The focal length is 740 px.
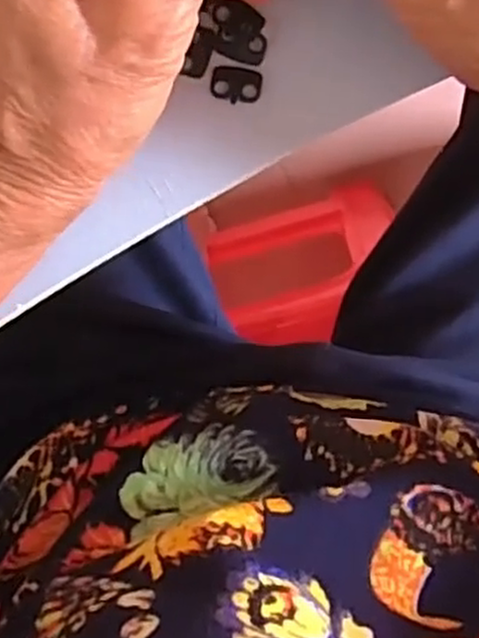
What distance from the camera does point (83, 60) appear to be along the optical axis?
0.616 ft

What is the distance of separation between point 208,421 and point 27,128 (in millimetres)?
182

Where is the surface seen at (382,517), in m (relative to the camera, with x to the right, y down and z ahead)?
(0.056, 0.077, 0.298)

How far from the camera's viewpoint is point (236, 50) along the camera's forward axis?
25.5 centimetres

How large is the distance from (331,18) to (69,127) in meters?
0.107

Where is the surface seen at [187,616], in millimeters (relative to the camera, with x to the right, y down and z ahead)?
(-17, 94, 246)

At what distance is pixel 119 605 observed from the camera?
0.853 feet

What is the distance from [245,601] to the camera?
251mm

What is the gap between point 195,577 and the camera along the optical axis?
0.267 meters

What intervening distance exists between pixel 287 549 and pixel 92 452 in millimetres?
121

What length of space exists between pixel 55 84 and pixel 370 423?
21.3cm

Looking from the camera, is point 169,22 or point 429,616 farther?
point 429,616

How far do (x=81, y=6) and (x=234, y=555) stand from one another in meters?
0.192

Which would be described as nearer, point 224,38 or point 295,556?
point 224,38

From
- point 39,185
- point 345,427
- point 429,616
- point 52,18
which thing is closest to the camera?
point 52,18

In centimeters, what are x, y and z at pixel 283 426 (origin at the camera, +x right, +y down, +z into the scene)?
(2.0, 4.8, 34.1)

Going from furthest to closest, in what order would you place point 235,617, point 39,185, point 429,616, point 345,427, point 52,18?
point 345,427 → point 429,616 → point 235,617 → point 39,185 → point 52,18

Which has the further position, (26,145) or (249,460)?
(249,460)

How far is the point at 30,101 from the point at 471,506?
233 mm

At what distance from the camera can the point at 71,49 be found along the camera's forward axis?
0.186m

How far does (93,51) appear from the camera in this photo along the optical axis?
18.8cm

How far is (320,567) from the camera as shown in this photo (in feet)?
0.939

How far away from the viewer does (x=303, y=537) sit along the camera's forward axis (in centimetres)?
29.1
